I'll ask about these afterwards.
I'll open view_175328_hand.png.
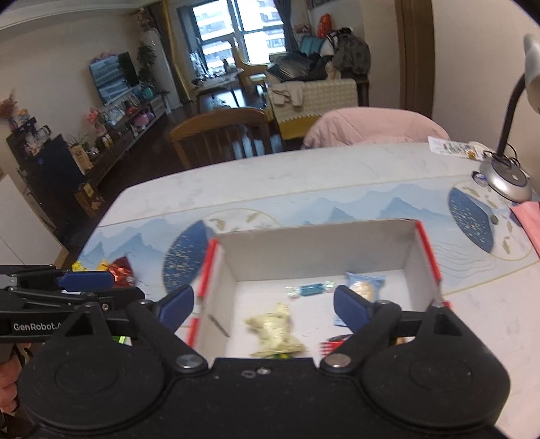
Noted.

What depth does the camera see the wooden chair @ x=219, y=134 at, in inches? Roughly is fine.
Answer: About 44 inches.
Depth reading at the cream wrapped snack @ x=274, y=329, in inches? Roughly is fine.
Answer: About 11 inches.
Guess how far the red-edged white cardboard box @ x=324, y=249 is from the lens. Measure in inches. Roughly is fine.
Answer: About 13 inches.
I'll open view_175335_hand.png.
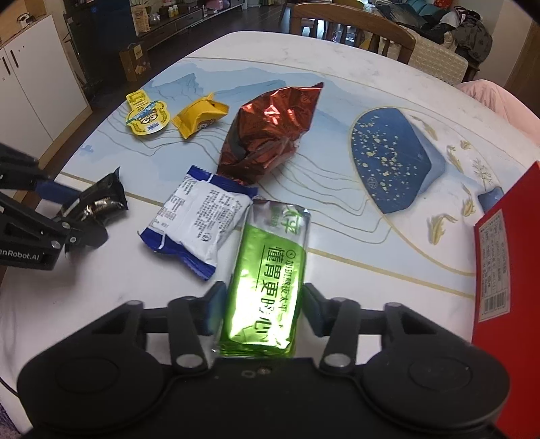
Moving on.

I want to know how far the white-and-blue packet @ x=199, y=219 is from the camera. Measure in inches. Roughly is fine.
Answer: About 7 inches.
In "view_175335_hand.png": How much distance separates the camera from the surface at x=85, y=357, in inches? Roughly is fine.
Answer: About 2 inches.
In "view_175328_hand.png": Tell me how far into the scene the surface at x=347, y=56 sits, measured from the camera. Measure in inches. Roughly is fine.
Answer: About 61 inches.
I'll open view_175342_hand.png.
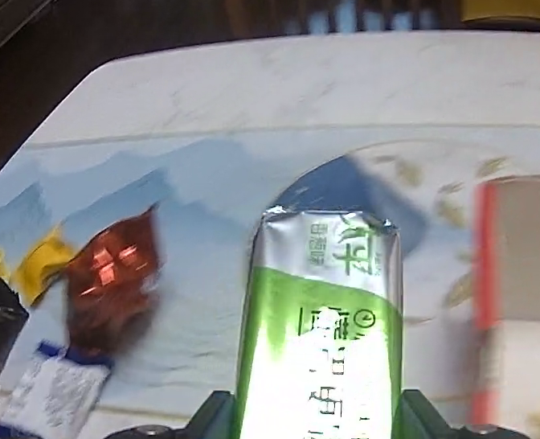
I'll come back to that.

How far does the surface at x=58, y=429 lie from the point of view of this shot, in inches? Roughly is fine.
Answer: About 13 inches.
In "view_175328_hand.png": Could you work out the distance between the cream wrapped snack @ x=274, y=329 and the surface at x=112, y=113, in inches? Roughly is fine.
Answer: About 151 inches.
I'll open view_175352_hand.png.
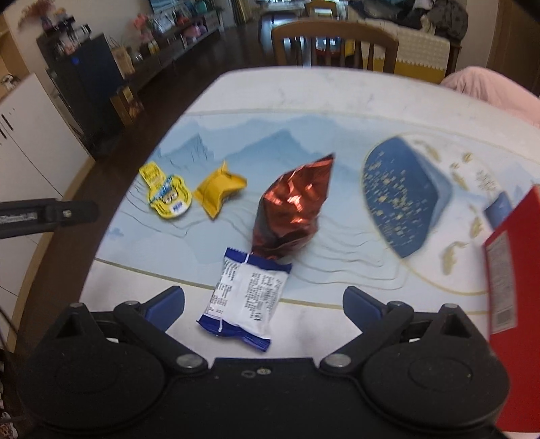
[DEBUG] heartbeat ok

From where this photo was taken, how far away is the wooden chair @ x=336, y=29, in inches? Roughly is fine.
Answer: About 25 inches.
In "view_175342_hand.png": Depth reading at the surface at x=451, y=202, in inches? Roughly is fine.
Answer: About 17 inches.
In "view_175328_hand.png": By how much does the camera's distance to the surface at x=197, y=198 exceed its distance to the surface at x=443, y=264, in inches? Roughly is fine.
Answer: About 10 inches.
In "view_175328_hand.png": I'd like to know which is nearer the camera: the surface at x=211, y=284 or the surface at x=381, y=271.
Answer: The surface at x=211, y=284.
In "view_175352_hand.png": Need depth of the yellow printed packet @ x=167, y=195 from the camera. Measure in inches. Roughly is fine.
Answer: About 11 inches.
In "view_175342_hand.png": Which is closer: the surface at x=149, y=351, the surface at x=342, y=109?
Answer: The surface at x=149, y=351.
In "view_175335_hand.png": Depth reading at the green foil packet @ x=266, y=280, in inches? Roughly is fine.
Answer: About 5 inches.
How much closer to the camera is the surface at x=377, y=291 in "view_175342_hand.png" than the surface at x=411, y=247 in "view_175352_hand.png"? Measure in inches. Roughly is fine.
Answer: 3 inches.
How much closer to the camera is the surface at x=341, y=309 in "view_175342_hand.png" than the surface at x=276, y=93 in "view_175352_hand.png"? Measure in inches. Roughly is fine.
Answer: 10 inches.
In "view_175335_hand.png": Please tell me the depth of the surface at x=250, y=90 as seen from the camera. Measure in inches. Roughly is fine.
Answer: About 11 inches.
